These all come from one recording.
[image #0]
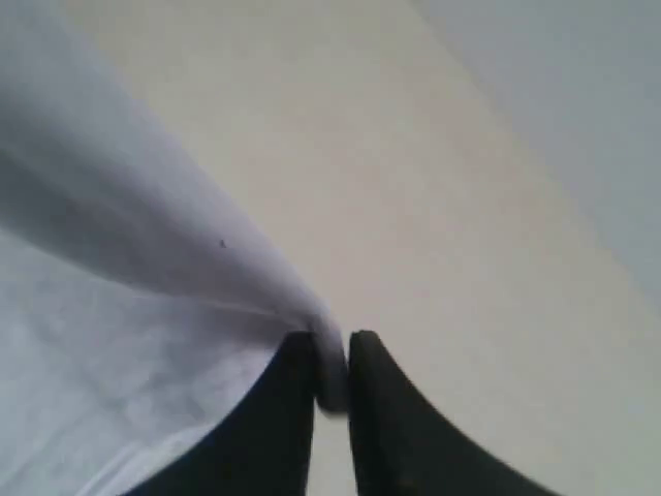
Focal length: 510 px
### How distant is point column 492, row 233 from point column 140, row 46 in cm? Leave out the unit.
21.6

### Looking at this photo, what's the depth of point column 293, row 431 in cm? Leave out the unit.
7.7

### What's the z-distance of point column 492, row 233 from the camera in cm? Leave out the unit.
30.6

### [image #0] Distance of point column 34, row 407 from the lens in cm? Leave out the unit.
18.8

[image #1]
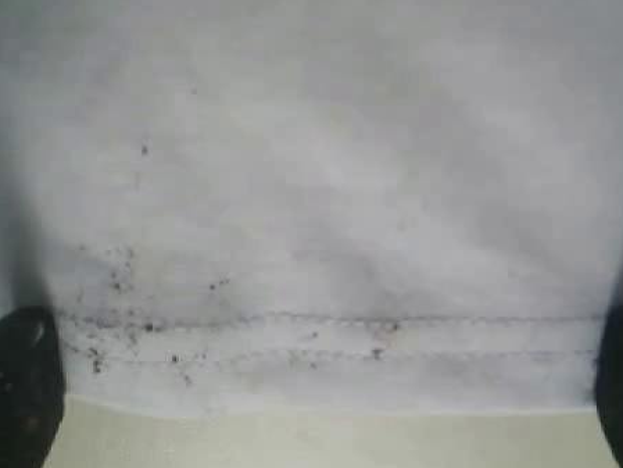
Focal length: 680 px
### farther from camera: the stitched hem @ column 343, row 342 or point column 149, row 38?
stitched hem @ column 343, row 342

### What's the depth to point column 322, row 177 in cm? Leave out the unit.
10.9

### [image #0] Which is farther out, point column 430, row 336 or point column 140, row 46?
point column 430, row 336

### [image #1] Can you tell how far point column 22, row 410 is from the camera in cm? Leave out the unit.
11.0

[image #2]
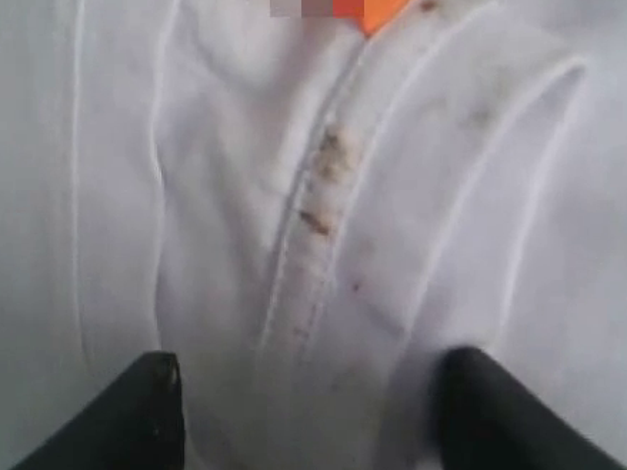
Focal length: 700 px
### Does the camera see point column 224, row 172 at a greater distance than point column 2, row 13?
No

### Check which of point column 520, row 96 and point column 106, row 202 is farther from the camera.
point column 106, row 202

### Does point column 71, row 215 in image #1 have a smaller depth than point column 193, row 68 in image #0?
Yes

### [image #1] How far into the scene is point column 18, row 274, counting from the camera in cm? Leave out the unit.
11.7

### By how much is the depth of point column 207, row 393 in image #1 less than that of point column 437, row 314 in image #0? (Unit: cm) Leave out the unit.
15.2

